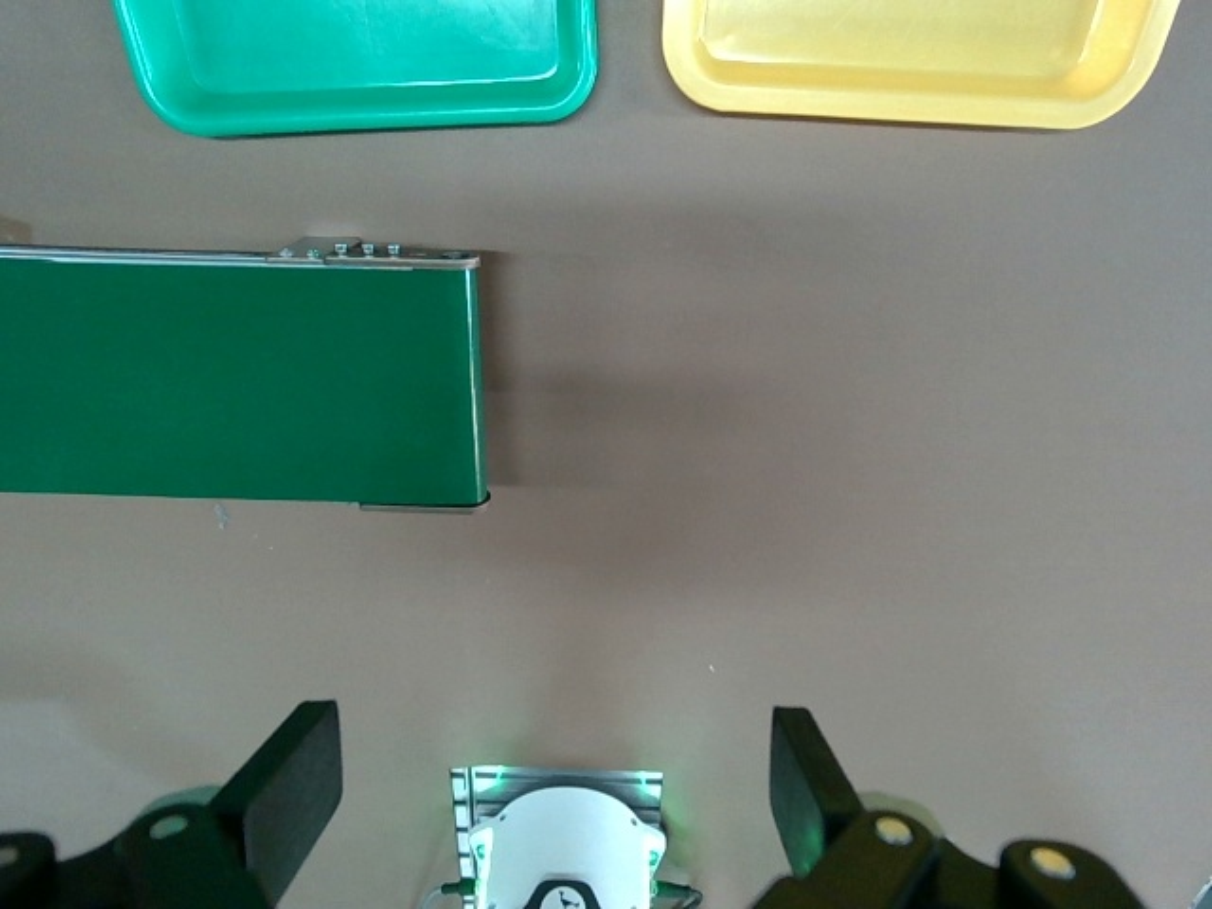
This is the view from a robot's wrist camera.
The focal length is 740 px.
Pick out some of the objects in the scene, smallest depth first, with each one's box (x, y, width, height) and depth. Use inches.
- yellow plastic tray: [663, 0, 517, 129], 16.2 in
- green plastic tray: [114, 0, 483, 136], 16.3 in
- green plastic tray: [0, 241, 487, 268], 16.7 in

